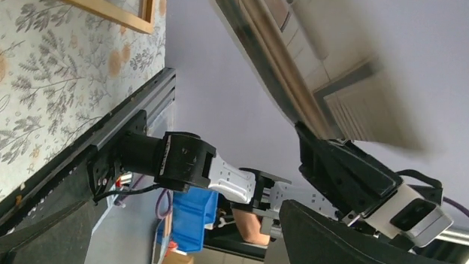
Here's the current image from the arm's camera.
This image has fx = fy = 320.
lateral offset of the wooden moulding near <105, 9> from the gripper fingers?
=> Left by 10.0 cm
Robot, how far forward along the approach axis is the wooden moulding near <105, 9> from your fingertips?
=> 29.5 cm
